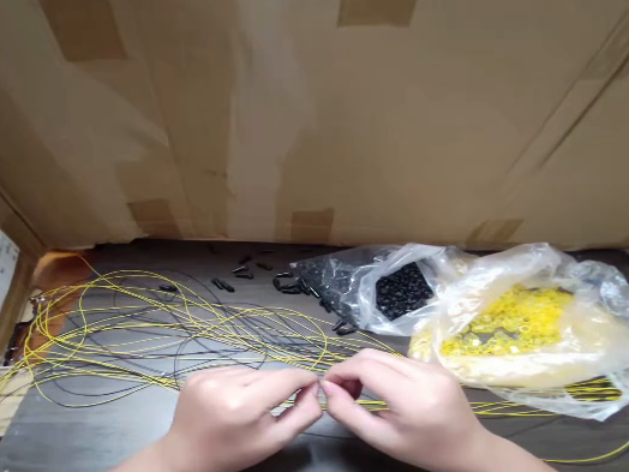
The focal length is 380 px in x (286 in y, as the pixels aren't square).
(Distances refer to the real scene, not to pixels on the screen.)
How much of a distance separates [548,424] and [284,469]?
0.827 ft

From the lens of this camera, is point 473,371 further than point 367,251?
No

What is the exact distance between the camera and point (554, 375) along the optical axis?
360mm

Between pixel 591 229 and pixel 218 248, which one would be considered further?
pixel 591 229

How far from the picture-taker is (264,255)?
0.540 meters

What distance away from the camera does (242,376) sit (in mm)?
230

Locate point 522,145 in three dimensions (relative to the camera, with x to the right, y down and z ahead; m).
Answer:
(0.205, -0.113, 0.458)

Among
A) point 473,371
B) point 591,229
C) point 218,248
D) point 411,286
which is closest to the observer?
point 473,371

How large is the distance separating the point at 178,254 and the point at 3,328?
0.250 metres

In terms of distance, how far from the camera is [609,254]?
0.611 m

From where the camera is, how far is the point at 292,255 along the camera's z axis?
0.550m

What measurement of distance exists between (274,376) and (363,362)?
61 millimetres

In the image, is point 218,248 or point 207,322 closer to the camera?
point 207,322

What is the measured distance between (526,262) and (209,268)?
0.376 meters

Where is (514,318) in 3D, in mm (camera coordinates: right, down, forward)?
(231, 130, 459)

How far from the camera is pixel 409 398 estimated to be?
0.703 ft

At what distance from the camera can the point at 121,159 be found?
0.444m

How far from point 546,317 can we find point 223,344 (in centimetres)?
37.2

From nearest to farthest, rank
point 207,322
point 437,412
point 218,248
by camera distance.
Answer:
point 437,412
point 207,322
point 218,248

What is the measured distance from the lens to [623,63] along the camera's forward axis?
404 mm

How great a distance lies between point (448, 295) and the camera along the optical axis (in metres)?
0.433

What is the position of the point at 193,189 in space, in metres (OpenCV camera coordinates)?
(-0.153, -0.074, 0.490)

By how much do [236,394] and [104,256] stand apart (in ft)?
1.394
